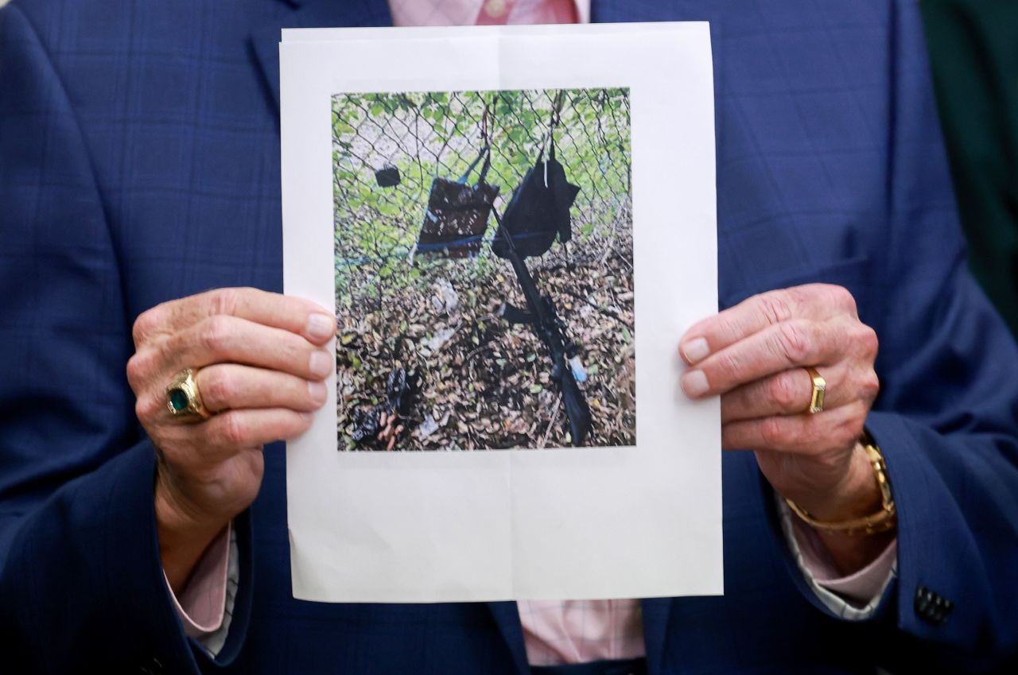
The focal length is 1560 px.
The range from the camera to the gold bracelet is eighty-three centimetres.
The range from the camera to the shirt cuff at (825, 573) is eighty-seven centimetres.
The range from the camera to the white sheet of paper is seventy-six centimetres.
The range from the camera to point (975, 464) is eighty-eight centimetres.
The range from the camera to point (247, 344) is seventy-two centimetres.
